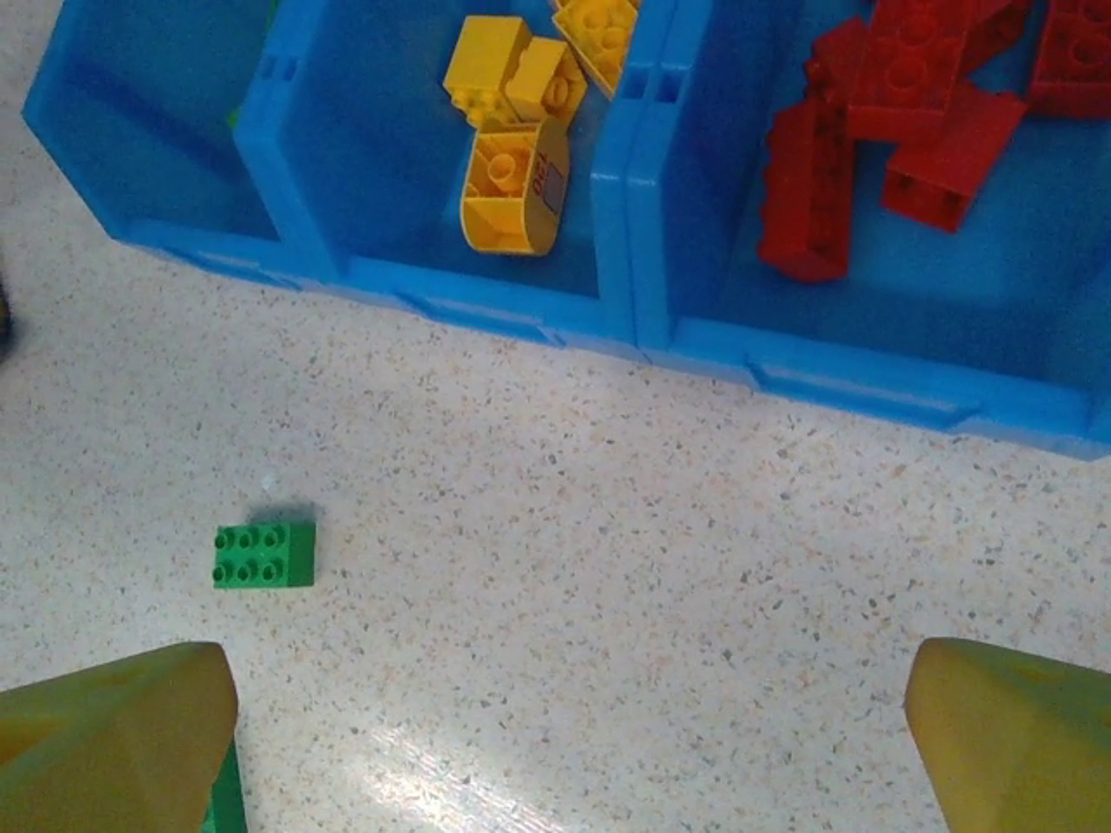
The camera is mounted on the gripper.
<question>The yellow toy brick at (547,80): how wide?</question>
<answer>3.5 cm wide.</answer>
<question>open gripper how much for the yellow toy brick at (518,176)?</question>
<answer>My estimate is 4.6 cm.</answer>
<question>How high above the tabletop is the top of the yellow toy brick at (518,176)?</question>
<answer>It reaches 4.6 cm.</answer>
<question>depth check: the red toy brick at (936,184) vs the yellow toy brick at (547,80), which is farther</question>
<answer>The yellow toy brick is the farther one.</answer>
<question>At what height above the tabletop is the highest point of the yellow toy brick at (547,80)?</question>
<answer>Its top is 3.5 cm up.</answer>
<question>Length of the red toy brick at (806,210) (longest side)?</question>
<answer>Estimated 6.8 cm.</answer>
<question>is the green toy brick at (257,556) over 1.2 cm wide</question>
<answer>yes</answer>
